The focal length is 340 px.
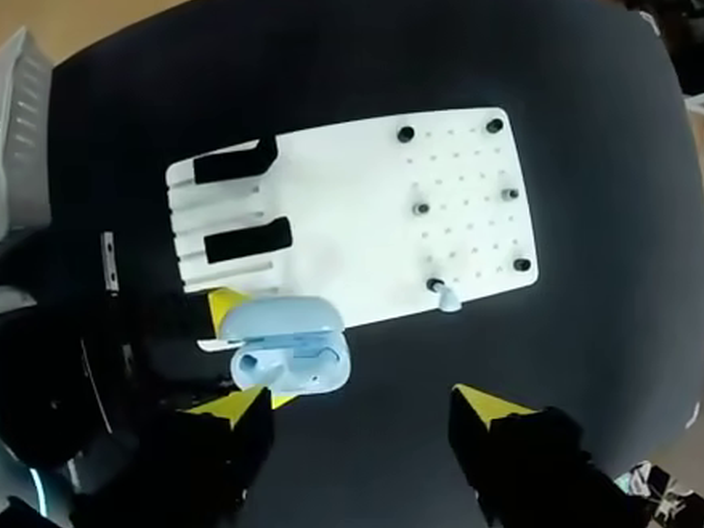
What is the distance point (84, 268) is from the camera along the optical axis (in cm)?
25.3

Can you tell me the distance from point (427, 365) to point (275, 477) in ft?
0.597

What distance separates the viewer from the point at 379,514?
0.922ft

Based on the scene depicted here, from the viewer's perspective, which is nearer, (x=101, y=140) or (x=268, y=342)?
(x=268, y=342)

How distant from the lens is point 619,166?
273 millimetres

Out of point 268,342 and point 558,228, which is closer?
point 268,342

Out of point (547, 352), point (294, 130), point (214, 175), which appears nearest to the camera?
point (214, 175)

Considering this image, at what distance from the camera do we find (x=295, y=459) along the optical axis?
27.3 cm

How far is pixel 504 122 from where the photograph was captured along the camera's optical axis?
26.0 centimetres

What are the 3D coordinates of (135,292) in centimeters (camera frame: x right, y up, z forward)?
(-19.2, -2.4, 25.6)

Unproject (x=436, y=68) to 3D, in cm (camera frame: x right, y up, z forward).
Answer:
(7.2, 17.4, 25.8)

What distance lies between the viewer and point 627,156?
0.894 feet

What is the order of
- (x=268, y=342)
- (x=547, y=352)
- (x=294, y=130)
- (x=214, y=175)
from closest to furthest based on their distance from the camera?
1. (x=268, y=342)
2. (x=214, y=175)
3. (x=294, y=130)
4. (x=547, y=352)

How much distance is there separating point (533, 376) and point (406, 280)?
0.162 meters

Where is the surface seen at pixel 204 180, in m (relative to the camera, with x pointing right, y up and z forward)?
(-0.109, 0.062, 0.230)

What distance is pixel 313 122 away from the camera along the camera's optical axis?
257 mm

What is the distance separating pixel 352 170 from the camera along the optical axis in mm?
257

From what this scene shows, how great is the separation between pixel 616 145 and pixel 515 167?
0.153 meters

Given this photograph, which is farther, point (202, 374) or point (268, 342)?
point (202, 374)

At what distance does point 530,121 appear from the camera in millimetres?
265

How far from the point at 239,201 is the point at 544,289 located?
0.897 feet

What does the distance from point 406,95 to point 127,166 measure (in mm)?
254

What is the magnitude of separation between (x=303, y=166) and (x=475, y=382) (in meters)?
0.235
